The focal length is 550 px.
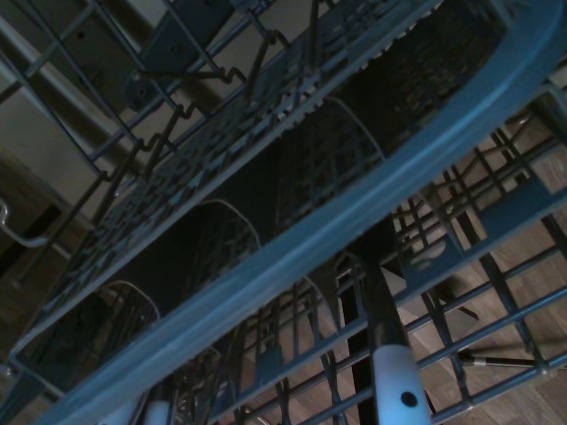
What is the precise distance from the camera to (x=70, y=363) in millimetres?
271

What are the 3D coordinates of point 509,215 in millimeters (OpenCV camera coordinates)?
(101, 1, 246)

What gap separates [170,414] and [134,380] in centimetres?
13.1

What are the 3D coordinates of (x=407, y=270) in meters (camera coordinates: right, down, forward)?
(0.060, 0.028, 0.264)

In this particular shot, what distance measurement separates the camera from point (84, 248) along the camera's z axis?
0.323 meters

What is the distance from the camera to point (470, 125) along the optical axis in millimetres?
137

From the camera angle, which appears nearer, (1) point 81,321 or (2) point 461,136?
(2) point 461,136

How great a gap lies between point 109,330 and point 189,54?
18.5 centimetres

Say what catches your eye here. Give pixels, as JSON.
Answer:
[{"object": "fork", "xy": [394, 398]}]

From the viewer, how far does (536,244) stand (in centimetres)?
115.4

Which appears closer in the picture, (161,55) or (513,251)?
(161,55)

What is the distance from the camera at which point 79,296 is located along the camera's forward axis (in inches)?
9.85

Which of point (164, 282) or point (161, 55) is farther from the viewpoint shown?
point (161, 55)

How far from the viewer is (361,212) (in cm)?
14.2

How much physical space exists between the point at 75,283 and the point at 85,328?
33mm

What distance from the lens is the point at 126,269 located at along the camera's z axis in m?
0.256

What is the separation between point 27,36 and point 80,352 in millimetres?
522

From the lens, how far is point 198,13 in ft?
1.152
